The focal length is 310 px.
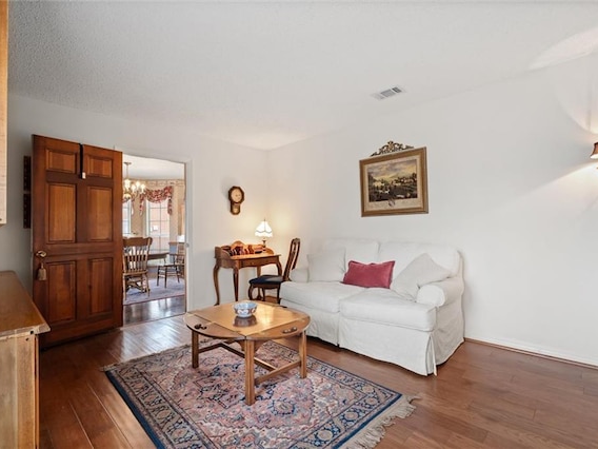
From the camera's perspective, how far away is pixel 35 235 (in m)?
3.04

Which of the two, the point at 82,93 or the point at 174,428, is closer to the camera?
the point at 174,428

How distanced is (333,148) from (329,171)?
33 cm

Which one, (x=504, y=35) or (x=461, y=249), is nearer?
(x=504, y=35)

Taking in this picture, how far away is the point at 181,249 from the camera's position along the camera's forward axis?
7.49 meters

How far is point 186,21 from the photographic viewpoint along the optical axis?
2102mm

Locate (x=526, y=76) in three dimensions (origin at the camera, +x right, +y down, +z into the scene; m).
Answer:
(2.09, -1.35, 2.83)

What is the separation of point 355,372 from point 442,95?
9.37ft

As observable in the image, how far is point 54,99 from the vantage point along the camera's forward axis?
3.34 metres

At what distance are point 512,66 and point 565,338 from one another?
238cm

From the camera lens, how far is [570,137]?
2.61 meters

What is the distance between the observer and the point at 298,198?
4.95 meters

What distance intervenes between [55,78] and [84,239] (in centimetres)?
156

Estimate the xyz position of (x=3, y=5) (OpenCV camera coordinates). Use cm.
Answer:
(-106, -78, 115)

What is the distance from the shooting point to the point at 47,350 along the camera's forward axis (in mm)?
3047

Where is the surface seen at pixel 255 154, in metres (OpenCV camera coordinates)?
(-0.74, -1.19, 5.34)

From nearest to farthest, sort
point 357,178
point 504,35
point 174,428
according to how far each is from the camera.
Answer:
point 174,428 → point 504,35 → point 357,178

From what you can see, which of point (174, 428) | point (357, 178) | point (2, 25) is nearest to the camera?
point (2, 25)

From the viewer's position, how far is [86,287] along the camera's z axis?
11.1ft

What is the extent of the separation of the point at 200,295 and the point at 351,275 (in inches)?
89.8

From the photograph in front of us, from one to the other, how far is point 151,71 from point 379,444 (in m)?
3.21

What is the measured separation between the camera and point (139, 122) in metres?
4.03

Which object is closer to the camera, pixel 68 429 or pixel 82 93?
pixel 68 429
